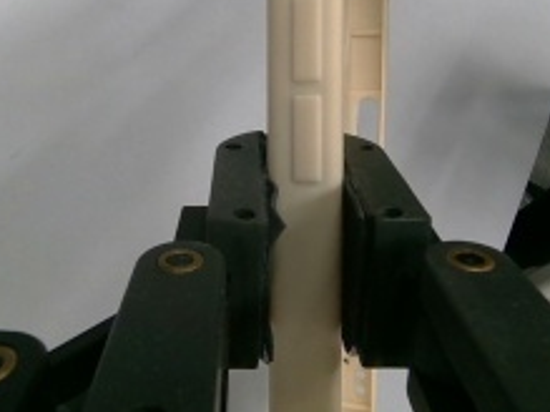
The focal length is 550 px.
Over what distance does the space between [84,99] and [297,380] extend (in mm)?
148

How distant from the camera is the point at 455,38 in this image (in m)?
0.341

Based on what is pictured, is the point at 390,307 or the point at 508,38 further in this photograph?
the point at 508,38

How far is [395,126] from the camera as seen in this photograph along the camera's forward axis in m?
0.286

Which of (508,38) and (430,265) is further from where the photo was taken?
(508,38)

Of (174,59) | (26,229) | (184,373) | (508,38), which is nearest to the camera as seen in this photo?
(184,373)

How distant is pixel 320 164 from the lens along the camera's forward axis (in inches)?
3.64

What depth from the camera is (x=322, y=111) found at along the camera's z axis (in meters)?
0.091

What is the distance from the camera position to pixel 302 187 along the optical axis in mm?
93

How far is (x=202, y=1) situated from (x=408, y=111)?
124 millimetres

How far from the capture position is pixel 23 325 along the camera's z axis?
0.555ft

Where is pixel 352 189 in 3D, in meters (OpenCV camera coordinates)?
(0.013, -0.003, 0.093)

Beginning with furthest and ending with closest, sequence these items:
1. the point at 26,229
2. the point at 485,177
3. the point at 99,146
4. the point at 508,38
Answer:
the point at 508,38
the point at 485,177
the point at 99,146
the point at 26,229

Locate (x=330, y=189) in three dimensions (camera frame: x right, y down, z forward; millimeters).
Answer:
(9, -3, 93)

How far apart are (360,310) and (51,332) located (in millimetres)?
122

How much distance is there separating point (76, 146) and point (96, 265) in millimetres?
44

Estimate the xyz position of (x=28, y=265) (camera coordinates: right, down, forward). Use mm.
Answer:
(-80, 19, 175)

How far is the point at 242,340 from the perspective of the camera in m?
0.085

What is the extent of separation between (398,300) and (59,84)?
0.163 m

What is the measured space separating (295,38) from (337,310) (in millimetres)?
47

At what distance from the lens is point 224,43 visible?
0.805 feet

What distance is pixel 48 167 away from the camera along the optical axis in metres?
0.188

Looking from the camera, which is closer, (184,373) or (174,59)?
(184,373)
